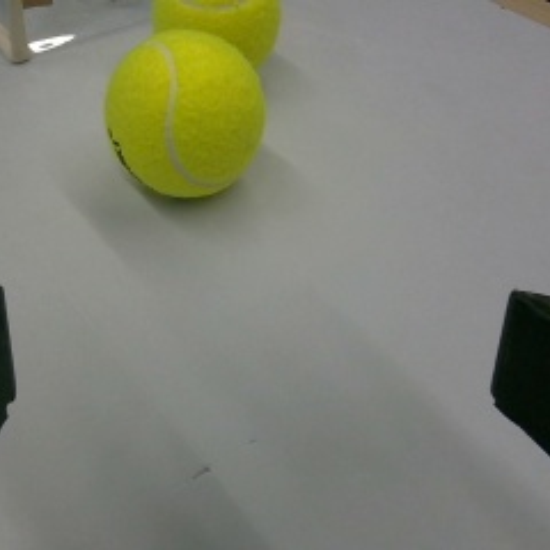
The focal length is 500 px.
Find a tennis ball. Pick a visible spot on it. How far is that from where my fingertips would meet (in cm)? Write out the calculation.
Where the fingertips would meet: pixel (249, 312), depth ≈ 11.2 cm
Tennis ball: pixel (184, 97), depth ≈ 17.8 cm
Forward = object depth - fingertip depth = 17.8 - 11.2 = 6.6 cm
Right of the fingertips ≈ -1.8 cm
Down from the fingertips ≈ -7.2 cm
Straight-line distance = √(forward² + right² + down²) = √(6.6² + (-1.8)² + (-7.2)²) = 9.9 cm
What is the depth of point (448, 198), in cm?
24.0
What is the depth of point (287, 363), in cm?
18.2
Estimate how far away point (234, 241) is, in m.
0.215
